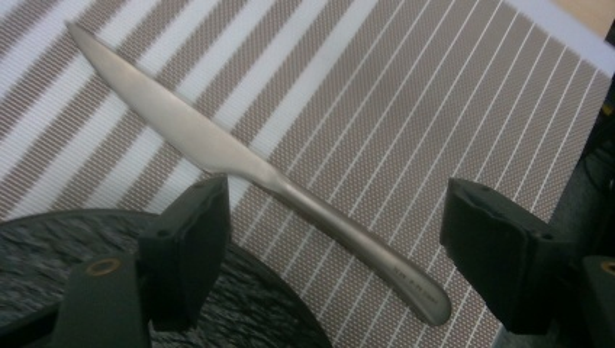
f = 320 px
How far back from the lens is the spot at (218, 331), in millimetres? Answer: 127 millimetres
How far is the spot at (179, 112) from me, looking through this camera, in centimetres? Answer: 15 centimetres
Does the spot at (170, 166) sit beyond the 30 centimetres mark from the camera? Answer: Nope
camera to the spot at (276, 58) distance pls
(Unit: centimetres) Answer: 16 centimetres
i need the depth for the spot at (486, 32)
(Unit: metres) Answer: 0.19 metres
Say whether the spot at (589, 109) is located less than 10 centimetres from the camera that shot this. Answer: Nope
